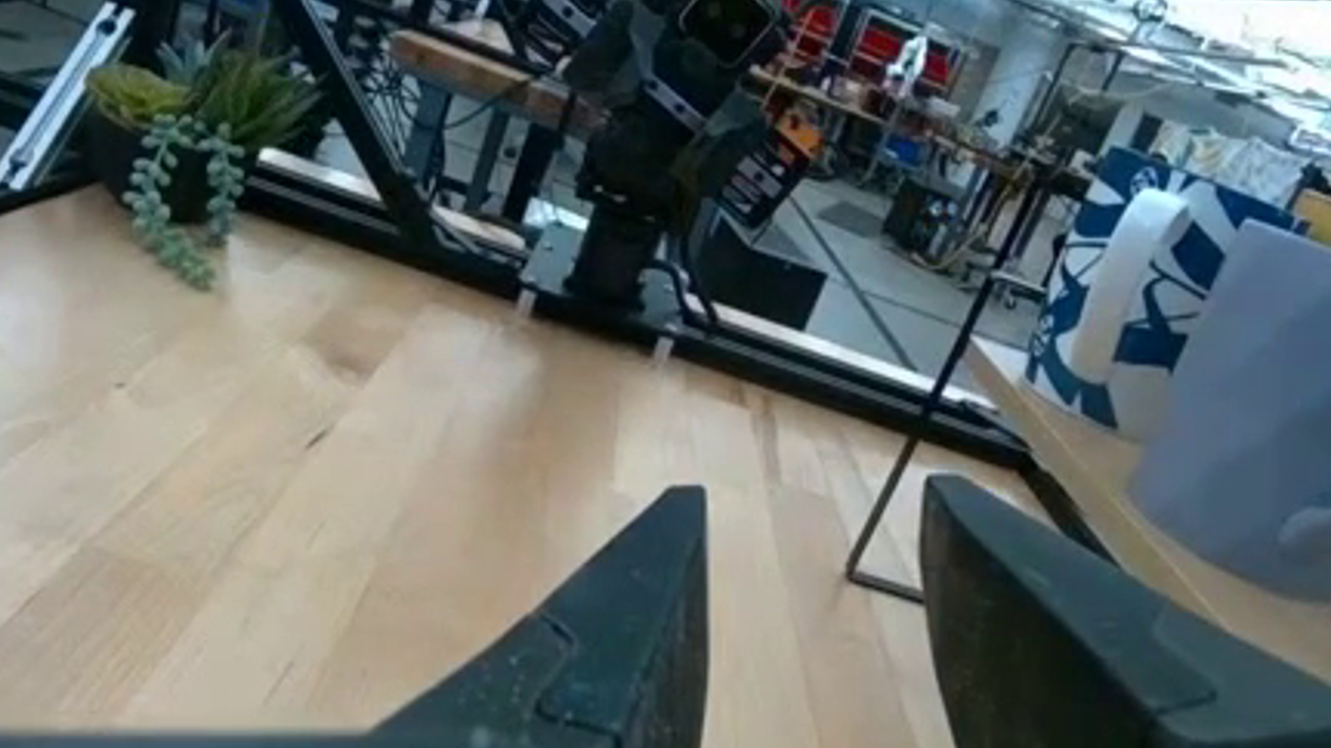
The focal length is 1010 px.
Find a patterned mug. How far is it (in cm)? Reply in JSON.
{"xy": [1156, 224], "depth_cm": 37.6}
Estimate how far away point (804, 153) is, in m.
0.605
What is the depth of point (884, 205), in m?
5.067
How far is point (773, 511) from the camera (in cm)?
58.9
